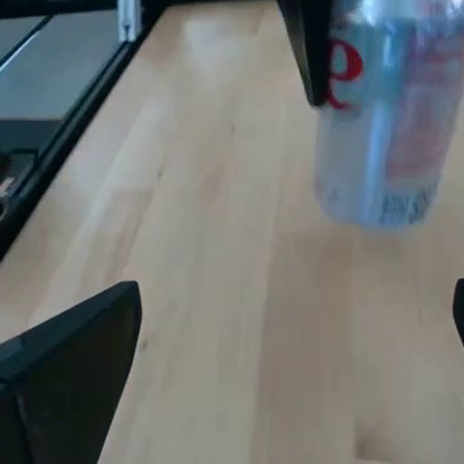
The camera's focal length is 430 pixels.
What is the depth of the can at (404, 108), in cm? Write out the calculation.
Actual size: about 5.6 cm
Edges: (328, 98), (456, 115)
Size in the image = sqrt((456 - 328)^2 + (115 - 98)^2) = 129 px
Distance from the camera = focal length * actual size / size in the image = 430 * 5.6 / 129 = 18.7 cm
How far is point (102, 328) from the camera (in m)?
0.08
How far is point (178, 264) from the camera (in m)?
0.27
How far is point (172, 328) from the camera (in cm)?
23.7
